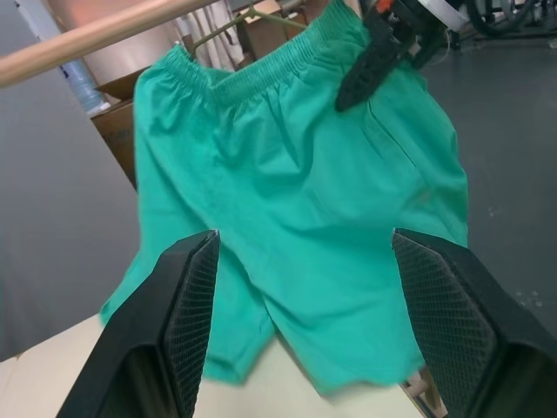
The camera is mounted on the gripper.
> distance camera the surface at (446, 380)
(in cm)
7.5 cm
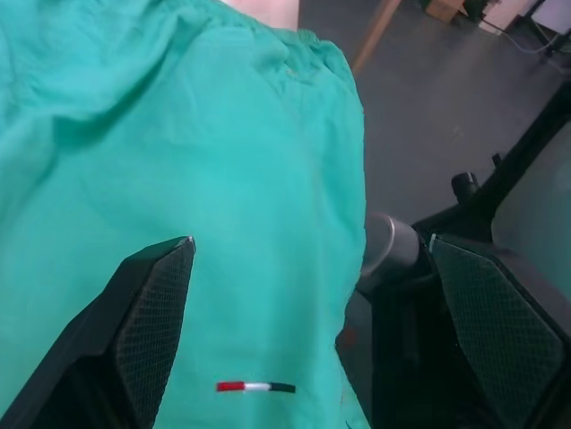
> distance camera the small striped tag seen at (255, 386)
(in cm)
14.9 cm
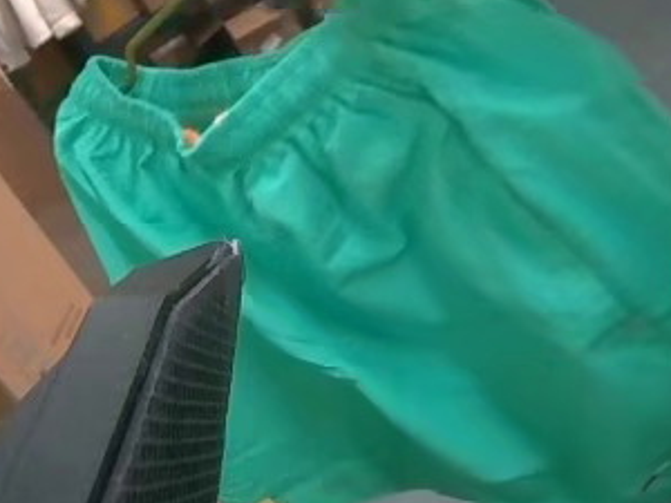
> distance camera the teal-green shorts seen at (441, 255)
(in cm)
38.1 cm
